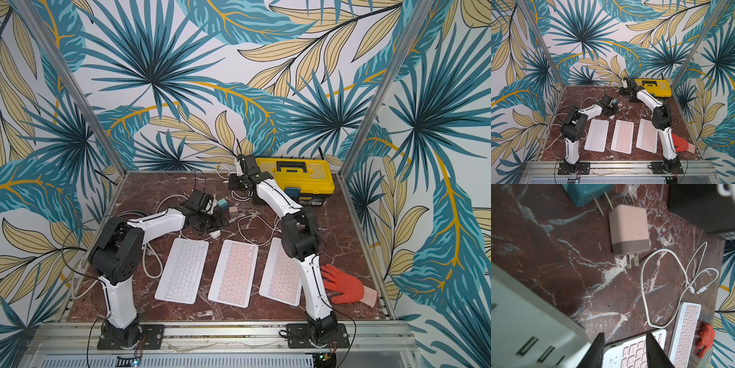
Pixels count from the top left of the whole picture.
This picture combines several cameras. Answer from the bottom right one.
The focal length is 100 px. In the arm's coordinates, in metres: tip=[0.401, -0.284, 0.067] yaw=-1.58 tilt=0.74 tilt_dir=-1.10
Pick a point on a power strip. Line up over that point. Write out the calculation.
Power strip: pixel (516, 313)
Going straight down, the gripper lands at: (601, 316)
Gap right in the image: about -0.069 m
Gap up in the image: about 0.033 m
Image right, in the arm's axes = (cos(yaw), sin(yaw)) = (cos(-1.58), sin(-1.58)) = (-0.009, -1.000)
Image up, in the arm's axes = (-sin(yaw), cos(yaw)) = (1.000, -0.009)
Move = gap right * image right + gap up * image up = -0.069 * (-0.009, -1.000) + 0.033 * (1.000, -0.009) = (0.034, 0.069) m
Target = tip + move = (0.401, -0.284) + (0.034, 0.069) = (0.435, -0.215) m
Distance to move = sqrt(0.034^2 + 0.069^2) = 0.077 m
Lined up already (within 0.02 m)? 0.077 >= 0.02, so no
